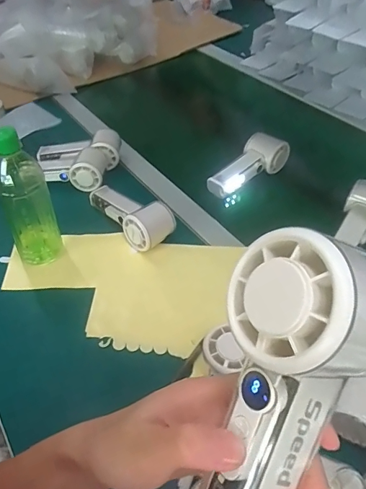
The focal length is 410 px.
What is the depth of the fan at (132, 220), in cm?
63.8
